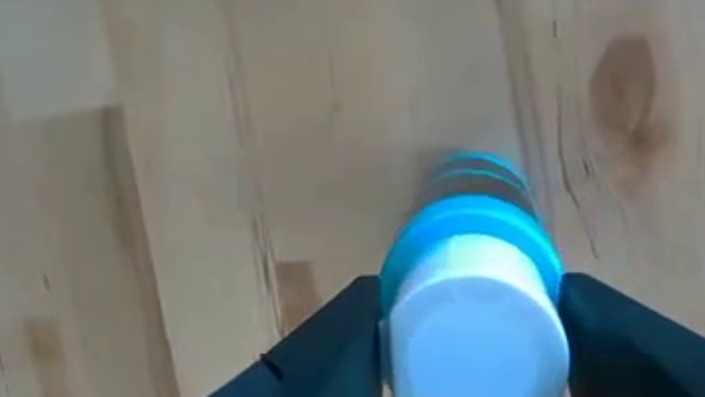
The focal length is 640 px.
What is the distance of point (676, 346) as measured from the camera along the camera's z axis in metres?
0.07

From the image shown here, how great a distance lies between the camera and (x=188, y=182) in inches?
8.35

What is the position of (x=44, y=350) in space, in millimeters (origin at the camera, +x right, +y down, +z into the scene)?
(-110, 55, 242)

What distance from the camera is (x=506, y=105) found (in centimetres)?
17.6

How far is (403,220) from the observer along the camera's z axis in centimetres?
19.2

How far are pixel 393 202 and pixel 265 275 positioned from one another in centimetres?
5.0

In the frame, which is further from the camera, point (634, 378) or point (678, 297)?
point (678, 297)

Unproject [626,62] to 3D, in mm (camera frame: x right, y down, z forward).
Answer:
(74, -37, 164)

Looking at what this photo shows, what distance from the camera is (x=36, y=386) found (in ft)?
0.81

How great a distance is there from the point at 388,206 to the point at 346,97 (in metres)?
0.04

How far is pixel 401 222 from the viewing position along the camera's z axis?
7.56 inches

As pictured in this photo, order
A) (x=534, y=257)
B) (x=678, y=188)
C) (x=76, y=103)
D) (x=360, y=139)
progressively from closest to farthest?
(x=534, y=257) → (x=678, y=188) → (x=360, y=139) → (x=76, y=103)

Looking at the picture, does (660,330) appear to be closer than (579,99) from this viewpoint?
Yes

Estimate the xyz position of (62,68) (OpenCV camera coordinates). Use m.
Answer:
(-0.094, -0.043, 0.219)

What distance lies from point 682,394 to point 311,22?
0.15 meters

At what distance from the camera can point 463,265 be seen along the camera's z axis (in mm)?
87

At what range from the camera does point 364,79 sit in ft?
0.62

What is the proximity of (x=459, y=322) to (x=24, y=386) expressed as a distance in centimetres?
21.8

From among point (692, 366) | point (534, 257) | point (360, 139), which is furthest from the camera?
point (360, 139)

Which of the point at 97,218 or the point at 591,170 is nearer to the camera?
the point at 591,170

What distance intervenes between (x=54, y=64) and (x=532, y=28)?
155mm

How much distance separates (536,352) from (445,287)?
0.01 m

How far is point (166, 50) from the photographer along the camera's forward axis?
0.676ft
